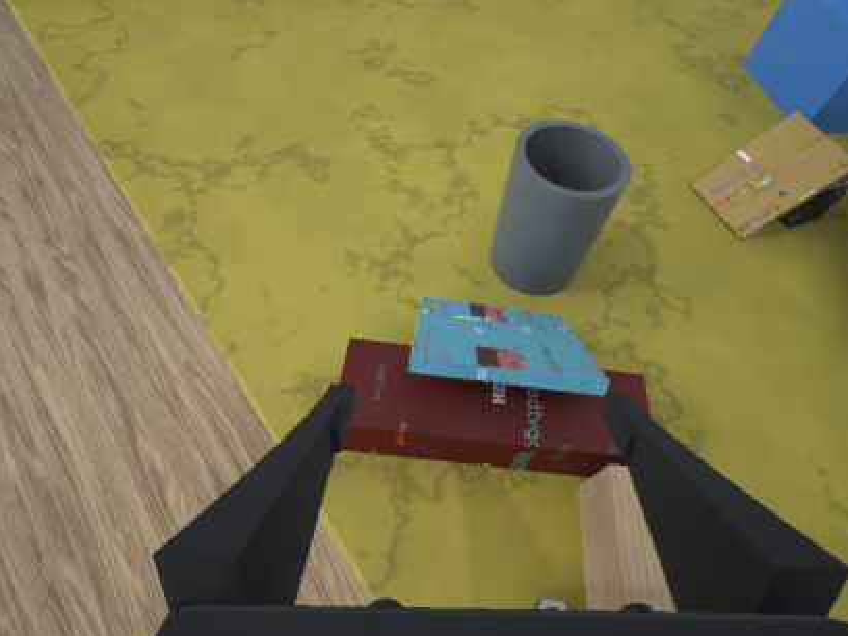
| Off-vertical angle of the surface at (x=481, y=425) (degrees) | 90 |
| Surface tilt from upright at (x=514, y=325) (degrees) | 52 |
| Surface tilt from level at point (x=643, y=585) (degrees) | 0 |
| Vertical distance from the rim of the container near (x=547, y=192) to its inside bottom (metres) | 0.061 |
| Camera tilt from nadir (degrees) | 34 |
